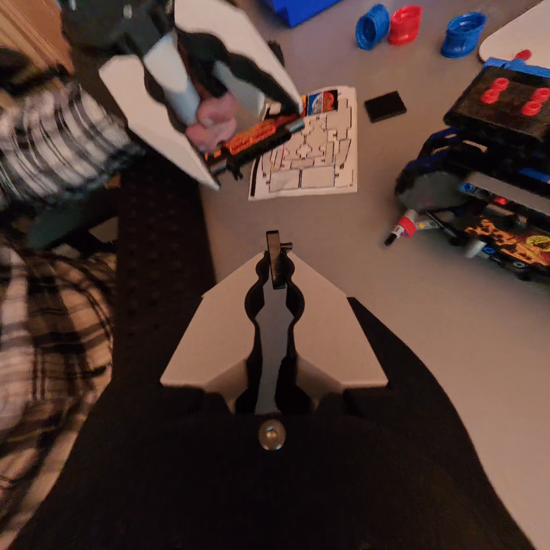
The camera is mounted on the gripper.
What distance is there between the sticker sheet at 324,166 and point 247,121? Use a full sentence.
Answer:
From the sticker sheet at 324,166 to point 247,121 it is 13.5 centimeters.
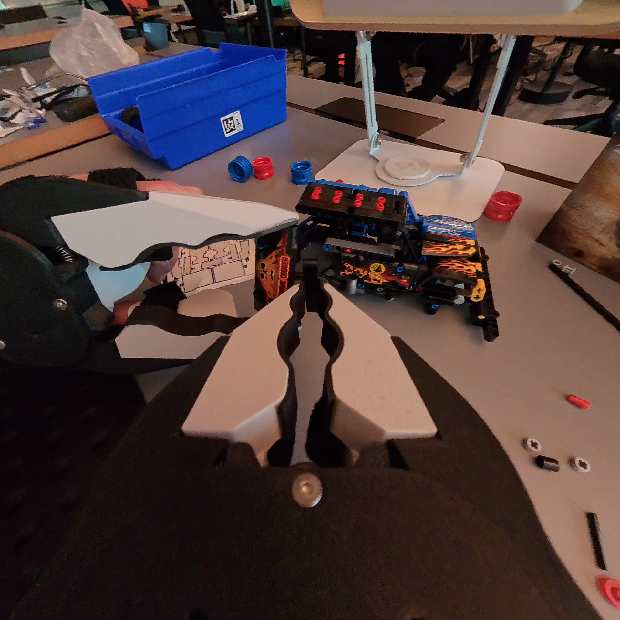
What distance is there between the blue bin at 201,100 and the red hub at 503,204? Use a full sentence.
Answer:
From the blue bin at 201,100 to the red hub at 503,204 it is 45.2 centimeters.
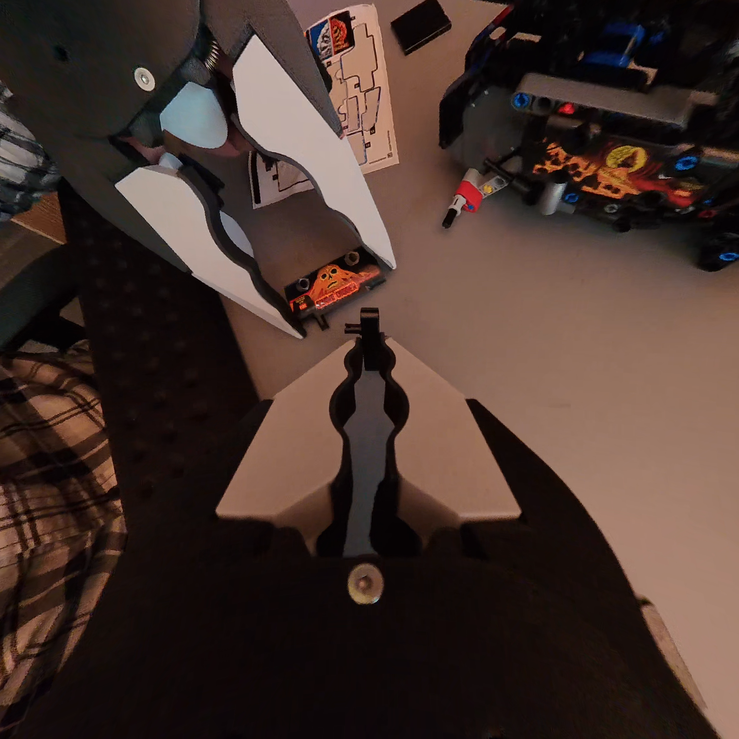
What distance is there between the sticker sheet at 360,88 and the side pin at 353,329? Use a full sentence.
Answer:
From the sticker sheet at 360,88 to the side pin at 353,329 it is 19.0 centimeters.
